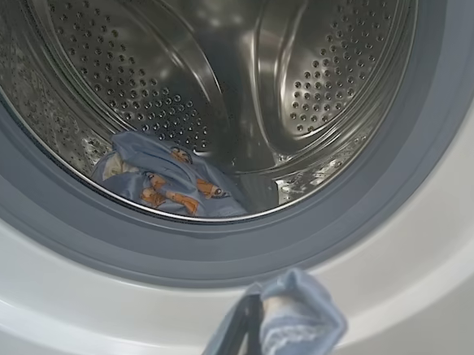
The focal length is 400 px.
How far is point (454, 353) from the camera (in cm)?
35.1
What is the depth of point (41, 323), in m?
0.31
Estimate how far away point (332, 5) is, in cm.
51.2
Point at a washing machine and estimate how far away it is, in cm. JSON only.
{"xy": [427, 96], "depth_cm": 22.7}
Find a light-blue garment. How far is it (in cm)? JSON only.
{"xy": [149, 171], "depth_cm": 45.1}
